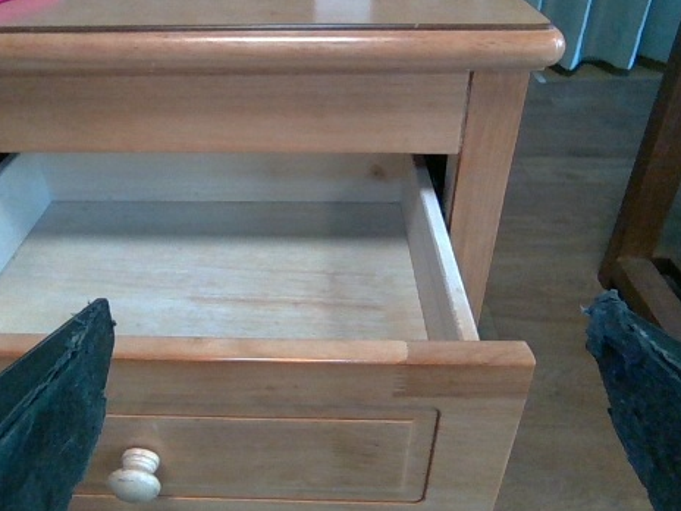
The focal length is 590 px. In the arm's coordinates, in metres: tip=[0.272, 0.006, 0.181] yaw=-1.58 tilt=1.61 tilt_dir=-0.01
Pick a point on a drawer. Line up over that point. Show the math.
Drawer: at (264, 439)
Going straight down, the gripper lands: below the image
Error right in the image ≈ -0.029 m
Error up in the image ≈ 0.115 m
Image right, in the arm's axes = (cos(yaw), sin(yaw)) = (cos(-1.58), sin(-1.58)) = (-0.009, -1.000)
Image up, in the arm's axes = (-sin(yaw), cos(yaw)) = (1.000, -0.009)
Move = error right × image right + error up × image up = -0.029 × (-0.009, -1.000) + 0.115 × (1.000, -0.009) = (0.115, 0.028) m
New position = tip + move = (0.272, 0.006) + (0.115, 0.028) = (0.387, 0.034) m
Length of the move = √(0.115² + 0.028²) = 0.118 m
Already lined up (within 0.02 m)? 0.118 ≥ 0.02, so no
